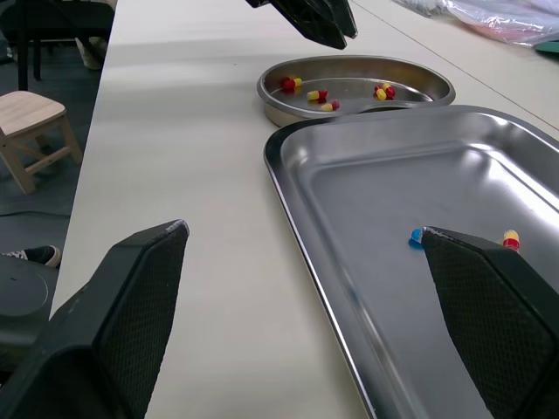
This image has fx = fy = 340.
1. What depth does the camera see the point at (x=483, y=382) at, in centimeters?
7.2 centimeters
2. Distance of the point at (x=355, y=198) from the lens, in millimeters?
220 millimeters
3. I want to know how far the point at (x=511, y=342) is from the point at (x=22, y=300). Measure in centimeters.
37.2 centimeters
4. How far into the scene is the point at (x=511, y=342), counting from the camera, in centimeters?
6.4 centimeters
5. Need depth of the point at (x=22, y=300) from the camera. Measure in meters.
0.306 meters
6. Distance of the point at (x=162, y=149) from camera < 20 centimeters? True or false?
false
